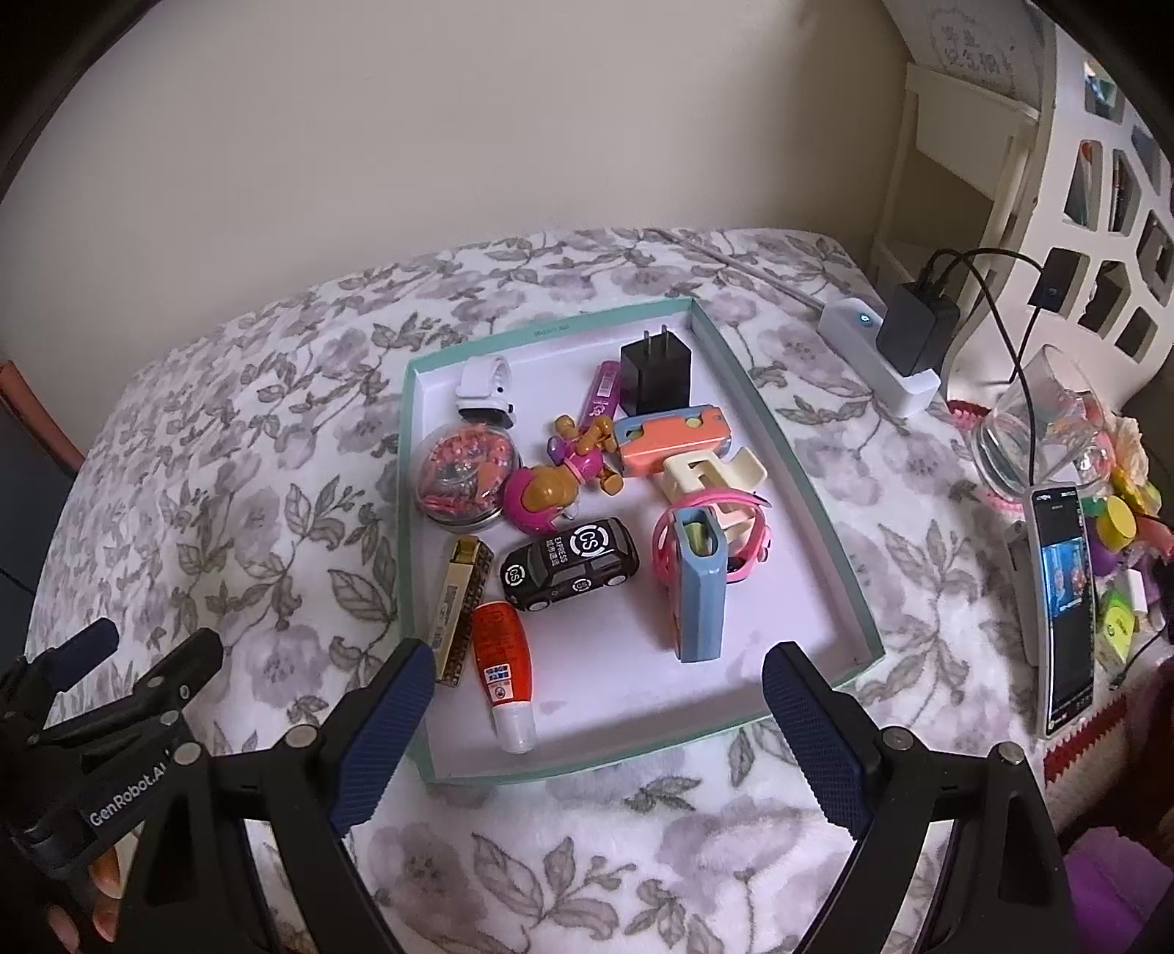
depth order the black toy car located at (593, 555) vs the blue case located at (703, 574) - farther = the black toy car
the blue case located at (703, 574) grip opening = 1.9 centimetres
the blue case located at (703, 574) max extent = 6.8 centimetres
the black toy car located at (593, 555) len = 7.2 centimetres
the black toy car located at (593, 555) physical width = 3.4 centimetres
